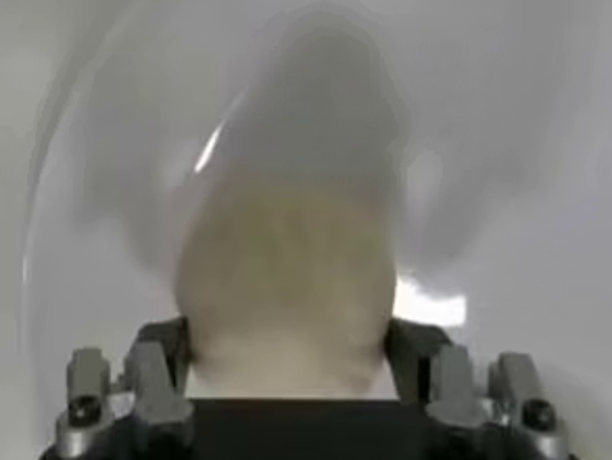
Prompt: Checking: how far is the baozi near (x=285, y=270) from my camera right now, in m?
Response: It's roughly 0.229 m from the lens.

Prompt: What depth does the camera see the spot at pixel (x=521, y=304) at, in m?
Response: Roughly 0.260 m.

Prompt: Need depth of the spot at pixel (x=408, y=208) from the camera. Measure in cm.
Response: 25.1 cm, roughly.

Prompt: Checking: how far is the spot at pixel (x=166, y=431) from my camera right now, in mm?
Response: 150 mm, roughly.

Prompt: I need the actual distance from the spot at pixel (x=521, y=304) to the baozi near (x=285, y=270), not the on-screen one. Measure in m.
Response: Around 0.092 m, point to point.

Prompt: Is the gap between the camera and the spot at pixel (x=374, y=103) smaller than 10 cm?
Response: Nope

